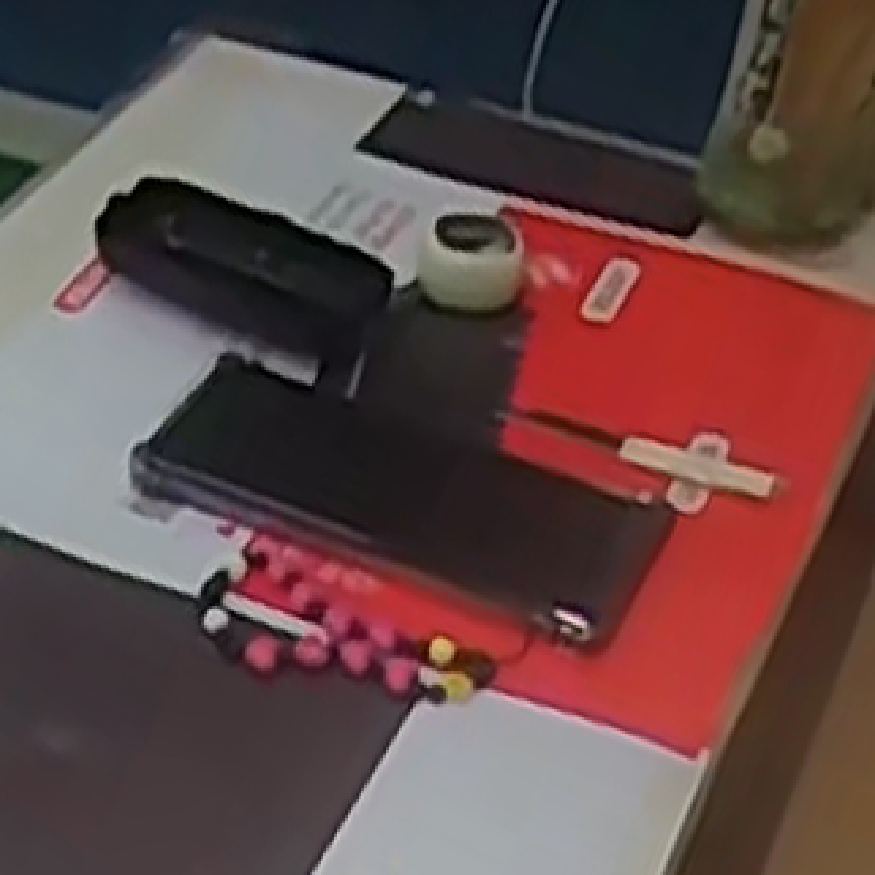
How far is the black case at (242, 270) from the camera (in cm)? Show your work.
Opposite edges: (103, 206), (372, 321)
Real span ≈ 10.9 cm
Apparent span = √((372 - 103)² + (321 - 206)²) = 293 px
Focal length ≈ 2060 px
Depth = focal length · real span / apparent span = 2060 · 10.9 / 293 = 76.6 cm
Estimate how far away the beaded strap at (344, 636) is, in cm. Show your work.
Opposite edges: (214, 570), (462, 702)
Real span ≈ 8.5 cm
Apparent span = √((462 - 214)² + (702 - 570)²) = 281 px
Depth = focal length · real span / apparent span = 2060 · 8.5 / 281 = 62.3 cm
